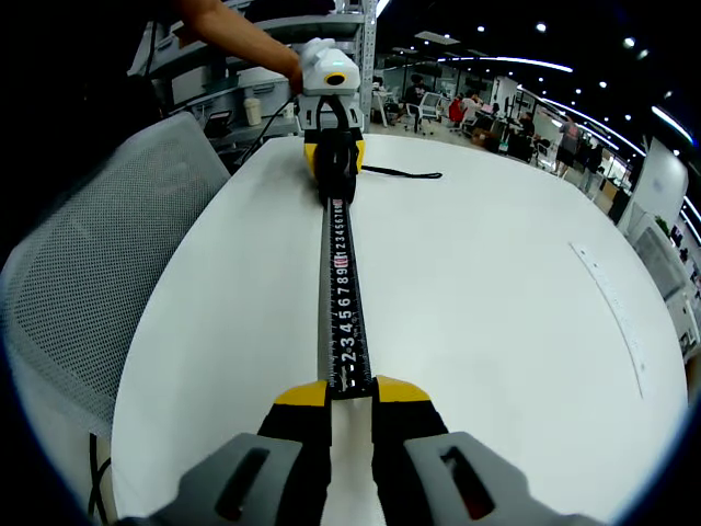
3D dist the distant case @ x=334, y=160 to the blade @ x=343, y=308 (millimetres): 175
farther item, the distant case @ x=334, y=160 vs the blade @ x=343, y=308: distant case
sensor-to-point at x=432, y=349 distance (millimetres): 155
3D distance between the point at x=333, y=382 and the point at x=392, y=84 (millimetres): 5754
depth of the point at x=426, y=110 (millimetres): 3484
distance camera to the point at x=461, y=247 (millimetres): 235
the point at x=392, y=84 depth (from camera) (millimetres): 3909
